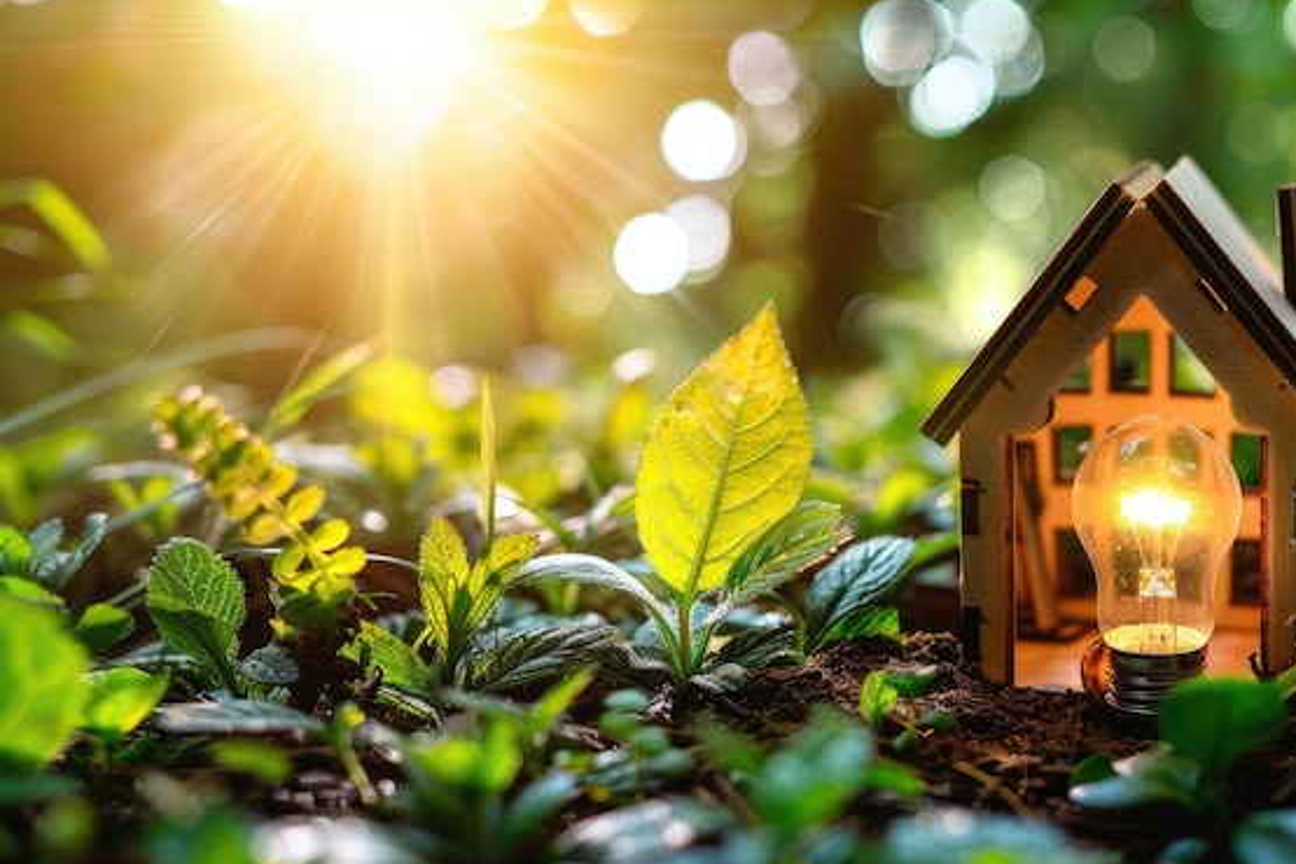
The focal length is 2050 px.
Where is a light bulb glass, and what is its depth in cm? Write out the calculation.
Location: (1154, 547)
Edge pixels: (1150, 711), (1159, 416)
Apparent span = sqrt((1159 - 1150)^2 + (711 - 416)^2) = 295 px
Real span ≈ 9.5 cm
Distance from the camera = focal length * real span / apparent span = 2050 * 9.5 / 295 = 66.0 cm
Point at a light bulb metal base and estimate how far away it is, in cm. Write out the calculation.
Location: (1147, 678)
Edge pixels: (1105, 692), (1206, 659)
Apparent span = sqrt((1206 - 1105)^2 + (692 - 659)^2) = 106 px
Real span ≈ 3.2 cm
Distance from the camera = focal length * real span / apparent span = 2050 * 3.2 / 106 = 61.9 cm
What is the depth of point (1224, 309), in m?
0.625
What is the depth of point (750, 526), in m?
0.607
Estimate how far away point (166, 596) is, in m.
0.592
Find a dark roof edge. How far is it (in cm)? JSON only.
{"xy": [1262, 302], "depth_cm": 61.3}
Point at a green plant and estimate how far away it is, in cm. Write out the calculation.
Location: (718, 507)
Edge pixels: (657, 671), (774, 316)
Apparent span = sqrt((774 - 657)^2 + (671 - 316)^2) = 374 px
Real span ≈ 11.0 cm
Distance from the camera = focal length * real span / apparent span = 2050 * 11.0 / 374 = 60.3 cm
